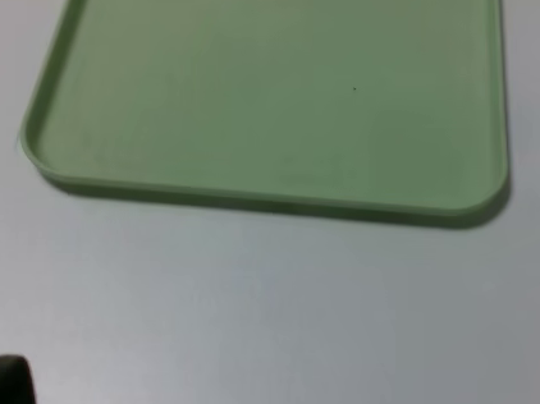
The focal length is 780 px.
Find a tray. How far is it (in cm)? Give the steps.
Location: (275, 55)
Edges: (46, 63), (502, 63)
Size in the image = 502 − 46 = 456 px
Actual size ≈ 27.4 cm
Depth = focal length × actual size / size in the image = 780 × 27.4 / 456 = 46.9 cm
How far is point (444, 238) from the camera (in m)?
0.417
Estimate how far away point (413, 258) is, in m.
0.410
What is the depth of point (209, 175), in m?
0.432
